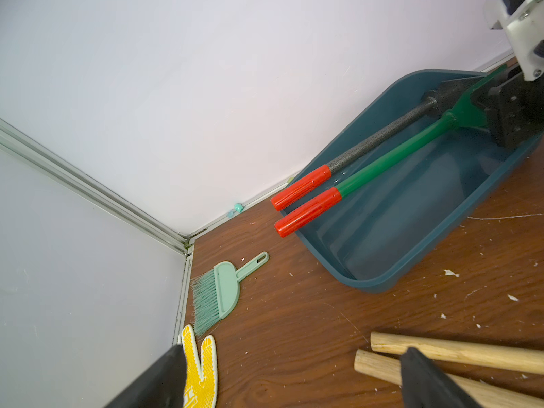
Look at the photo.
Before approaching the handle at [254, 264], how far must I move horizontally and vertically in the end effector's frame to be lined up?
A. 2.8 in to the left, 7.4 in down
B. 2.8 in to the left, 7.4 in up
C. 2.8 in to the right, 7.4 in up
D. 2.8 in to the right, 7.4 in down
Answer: A
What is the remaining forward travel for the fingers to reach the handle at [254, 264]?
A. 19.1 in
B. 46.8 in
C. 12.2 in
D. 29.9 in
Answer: C
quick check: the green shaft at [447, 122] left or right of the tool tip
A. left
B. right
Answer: B
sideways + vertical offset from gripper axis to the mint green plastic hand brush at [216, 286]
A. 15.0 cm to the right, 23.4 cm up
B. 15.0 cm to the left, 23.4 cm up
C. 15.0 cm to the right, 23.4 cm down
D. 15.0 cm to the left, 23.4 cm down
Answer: D
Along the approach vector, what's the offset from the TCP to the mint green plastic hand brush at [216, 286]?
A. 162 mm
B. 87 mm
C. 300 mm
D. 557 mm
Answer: C
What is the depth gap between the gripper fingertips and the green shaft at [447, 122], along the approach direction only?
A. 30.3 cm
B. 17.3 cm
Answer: A
